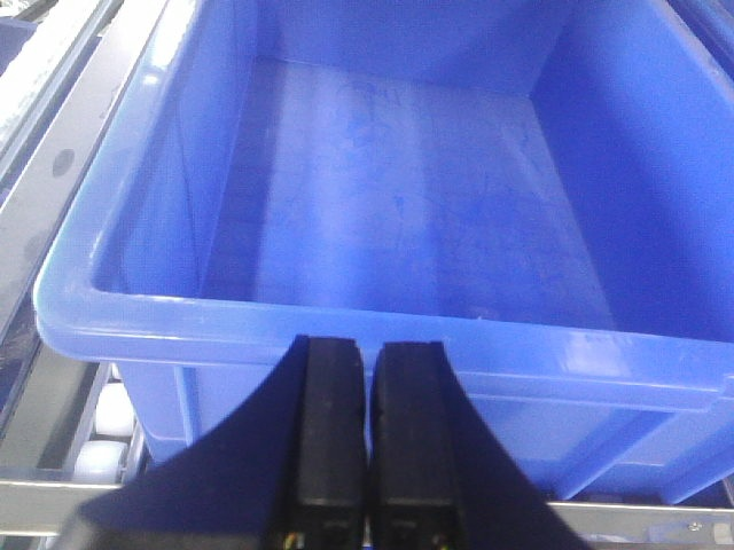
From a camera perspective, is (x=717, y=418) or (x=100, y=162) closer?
(x=100, y=162)

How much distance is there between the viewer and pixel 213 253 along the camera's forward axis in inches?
16.45

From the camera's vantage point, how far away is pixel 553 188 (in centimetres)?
53.7

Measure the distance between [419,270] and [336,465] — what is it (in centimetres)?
35.9

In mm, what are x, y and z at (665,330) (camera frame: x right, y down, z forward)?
(207, 53, 382)

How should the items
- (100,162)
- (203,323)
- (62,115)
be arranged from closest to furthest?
1. (203,323)
2. (100,162)
3. (62,115)

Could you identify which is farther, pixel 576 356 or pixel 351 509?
pixel 576 356

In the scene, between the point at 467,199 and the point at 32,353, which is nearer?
the point at 32,353

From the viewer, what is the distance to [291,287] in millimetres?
409

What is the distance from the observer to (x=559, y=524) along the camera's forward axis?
0.230 feet

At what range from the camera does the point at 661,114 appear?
1.347 feet

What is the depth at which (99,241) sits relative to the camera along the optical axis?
7.92 inches

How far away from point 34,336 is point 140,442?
0.320 ft

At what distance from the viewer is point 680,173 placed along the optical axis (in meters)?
0.383

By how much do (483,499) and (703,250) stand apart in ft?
1.140

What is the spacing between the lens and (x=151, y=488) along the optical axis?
0.228ft

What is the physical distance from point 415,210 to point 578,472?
0.812 feet

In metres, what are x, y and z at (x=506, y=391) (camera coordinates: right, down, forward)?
(0.053, 0.049, 0.198)

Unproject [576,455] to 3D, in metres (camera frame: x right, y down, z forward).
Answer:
(0.112, 0.104, 0.290)

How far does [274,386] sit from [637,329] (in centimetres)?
37.9

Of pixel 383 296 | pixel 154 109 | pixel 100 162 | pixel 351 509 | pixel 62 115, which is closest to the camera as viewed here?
pixel 351 509

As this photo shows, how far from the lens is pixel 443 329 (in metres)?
0.201

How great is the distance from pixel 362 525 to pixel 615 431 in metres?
0.222
